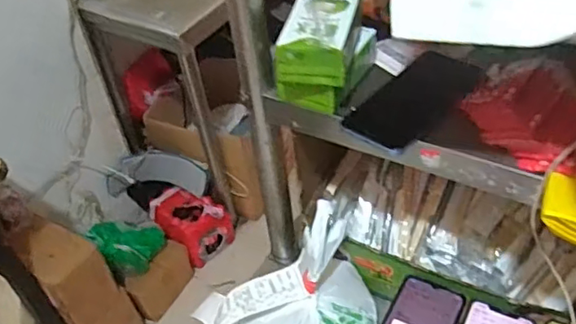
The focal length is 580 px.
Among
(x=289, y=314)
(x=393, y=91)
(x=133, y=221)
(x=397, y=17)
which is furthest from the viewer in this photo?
(x=133, y=221)

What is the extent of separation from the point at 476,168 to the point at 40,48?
1.211m

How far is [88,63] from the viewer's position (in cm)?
155.3

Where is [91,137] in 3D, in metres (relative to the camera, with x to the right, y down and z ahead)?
(-0.548, -0.066, 1.651)

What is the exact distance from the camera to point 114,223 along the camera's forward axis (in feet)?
5.583

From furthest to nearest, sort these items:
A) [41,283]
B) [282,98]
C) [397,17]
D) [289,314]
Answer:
[41,283]
[289,314]
[282,98]
[397,17]

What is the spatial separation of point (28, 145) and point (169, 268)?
57.8 centimetres

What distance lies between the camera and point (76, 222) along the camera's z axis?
5.451 ft

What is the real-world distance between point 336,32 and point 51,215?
4.084 feet

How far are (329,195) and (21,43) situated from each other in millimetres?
970

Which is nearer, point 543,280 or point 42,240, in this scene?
point 543,280

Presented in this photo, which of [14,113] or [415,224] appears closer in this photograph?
[415,224]

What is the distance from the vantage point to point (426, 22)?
0.402 metres

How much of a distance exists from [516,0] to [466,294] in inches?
15.44

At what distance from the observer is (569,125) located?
51.6 centimetres

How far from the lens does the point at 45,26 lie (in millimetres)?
1429

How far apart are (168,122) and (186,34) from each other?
2.008 feet

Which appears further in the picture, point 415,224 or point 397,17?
point 415,224

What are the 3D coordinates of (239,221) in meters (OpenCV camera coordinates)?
(-0.158, 0.198, 1.909)

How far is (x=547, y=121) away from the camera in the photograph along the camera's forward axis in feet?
1.721

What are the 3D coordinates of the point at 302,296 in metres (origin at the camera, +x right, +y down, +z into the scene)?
(0.018, 0.166, 0.699)

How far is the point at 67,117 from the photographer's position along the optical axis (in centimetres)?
152.3

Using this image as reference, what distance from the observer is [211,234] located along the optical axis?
1825 mm
